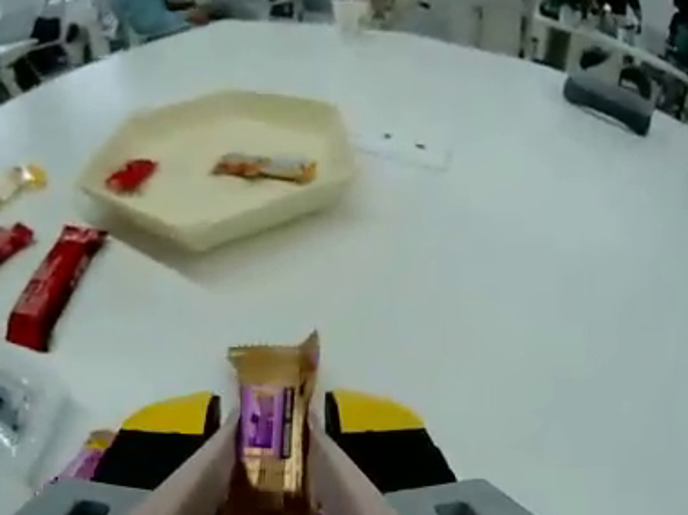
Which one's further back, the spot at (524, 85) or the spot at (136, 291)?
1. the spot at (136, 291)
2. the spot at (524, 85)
2.
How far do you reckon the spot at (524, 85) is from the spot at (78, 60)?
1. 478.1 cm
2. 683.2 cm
1.
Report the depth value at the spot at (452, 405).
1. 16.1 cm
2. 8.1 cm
1.
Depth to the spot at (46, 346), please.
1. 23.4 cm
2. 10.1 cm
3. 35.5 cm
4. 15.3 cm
4.
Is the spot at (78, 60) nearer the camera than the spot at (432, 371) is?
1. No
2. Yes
1.
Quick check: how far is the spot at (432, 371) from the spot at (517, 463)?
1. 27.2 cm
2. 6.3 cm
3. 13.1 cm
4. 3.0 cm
2.
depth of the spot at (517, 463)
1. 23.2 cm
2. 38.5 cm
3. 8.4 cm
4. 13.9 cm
4.
